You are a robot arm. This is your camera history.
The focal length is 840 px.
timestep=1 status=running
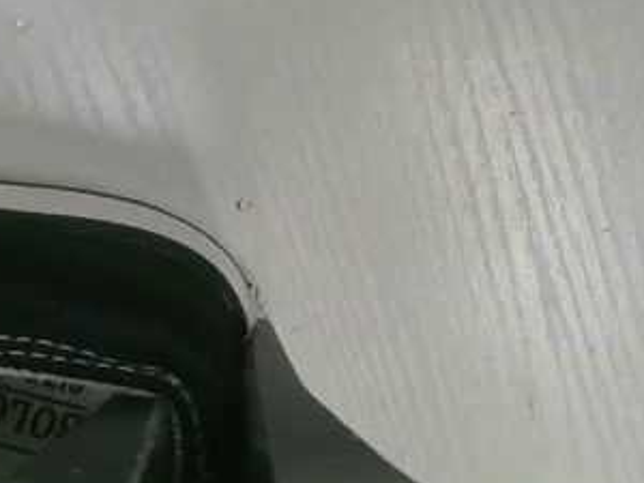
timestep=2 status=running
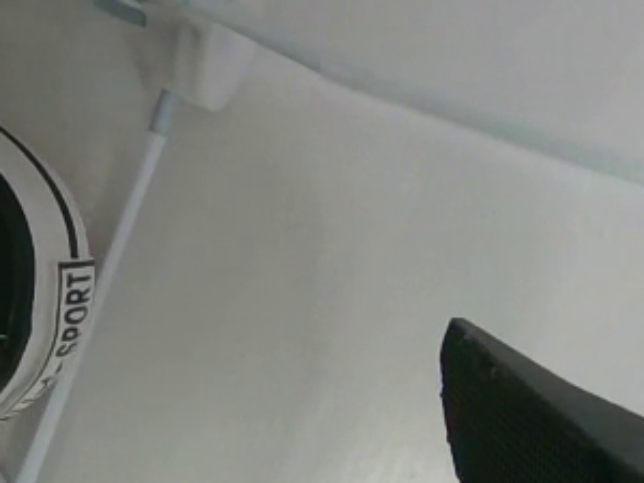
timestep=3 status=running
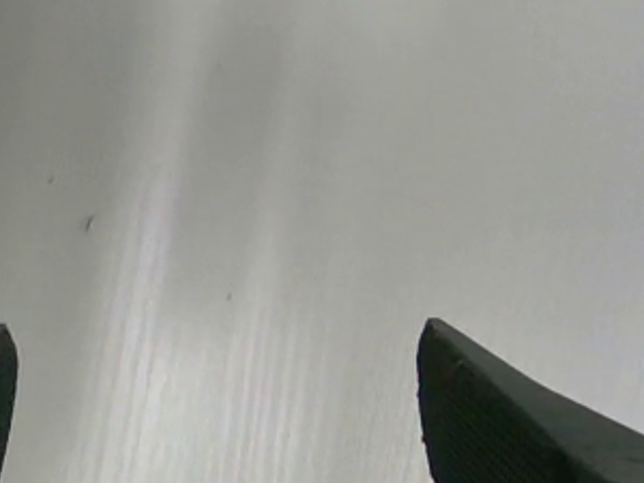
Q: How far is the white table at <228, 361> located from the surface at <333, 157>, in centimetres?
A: 6.5 cm.
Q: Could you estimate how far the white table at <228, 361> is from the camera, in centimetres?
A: 24.1 cm.
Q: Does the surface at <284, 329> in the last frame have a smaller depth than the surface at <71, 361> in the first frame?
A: No.
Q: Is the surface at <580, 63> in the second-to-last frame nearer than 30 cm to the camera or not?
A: Yes.
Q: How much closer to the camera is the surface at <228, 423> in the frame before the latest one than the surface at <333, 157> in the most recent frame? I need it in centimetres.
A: 3.6 cm.
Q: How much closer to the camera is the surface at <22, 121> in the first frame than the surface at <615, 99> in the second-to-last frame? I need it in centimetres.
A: 4.0 cm.
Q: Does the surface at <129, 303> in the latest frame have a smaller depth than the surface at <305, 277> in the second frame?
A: No.
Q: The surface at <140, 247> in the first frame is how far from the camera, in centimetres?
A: 15.1 cm.
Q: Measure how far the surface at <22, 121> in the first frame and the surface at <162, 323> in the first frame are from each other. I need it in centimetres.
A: 4.9 cm.
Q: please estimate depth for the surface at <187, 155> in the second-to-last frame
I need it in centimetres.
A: 20.2 cm.
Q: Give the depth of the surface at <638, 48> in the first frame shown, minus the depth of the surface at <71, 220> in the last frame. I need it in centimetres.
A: -7.3 cm.
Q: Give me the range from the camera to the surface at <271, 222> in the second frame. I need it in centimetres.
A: 20.0 cm.
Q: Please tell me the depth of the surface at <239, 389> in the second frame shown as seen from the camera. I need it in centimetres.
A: 20.0 cm.
